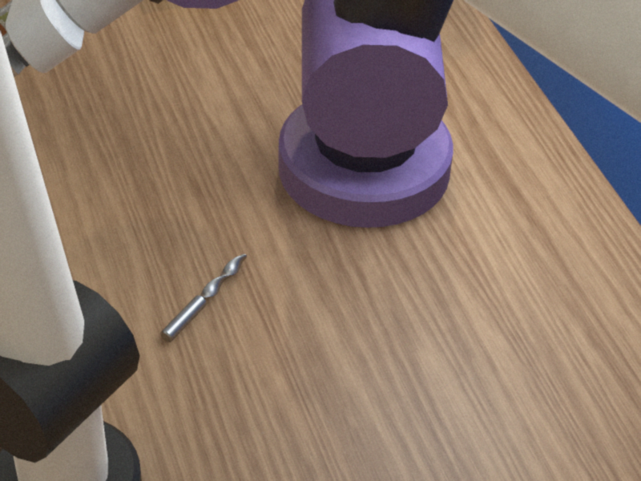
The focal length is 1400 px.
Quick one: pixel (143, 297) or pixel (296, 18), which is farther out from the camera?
Farther: pixel (296, 18)
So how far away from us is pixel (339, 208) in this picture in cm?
Its depth is about 109 cm.
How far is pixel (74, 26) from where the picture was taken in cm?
Maybe 103 cm.
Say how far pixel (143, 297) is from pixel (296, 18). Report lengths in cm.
It comes to 37 cm.
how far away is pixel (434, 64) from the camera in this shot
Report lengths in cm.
It's roughly 101 cm from the lens.
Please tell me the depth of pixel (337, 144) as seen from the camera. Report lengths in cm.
Maybe 105 cm.
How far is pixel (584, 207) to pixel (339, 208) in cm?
It's about 20 cm.
